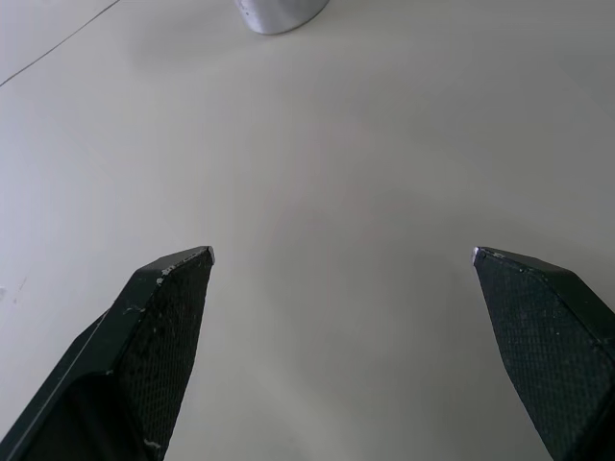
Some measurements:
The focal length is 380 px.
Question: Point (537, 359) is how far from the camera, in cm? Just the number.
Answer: 7.3

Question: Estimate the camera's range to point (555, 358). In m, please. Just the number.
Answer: 0.068

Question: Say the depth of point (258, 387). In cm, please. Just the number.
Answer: 10.4

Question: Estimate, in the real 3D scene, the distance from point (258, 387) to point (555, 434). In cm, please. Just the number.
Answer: 6.9

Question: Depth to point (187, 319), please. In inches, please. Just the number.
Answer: 3.2

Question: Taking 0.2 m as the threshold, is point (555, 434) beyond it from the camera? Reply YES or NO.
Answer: NO

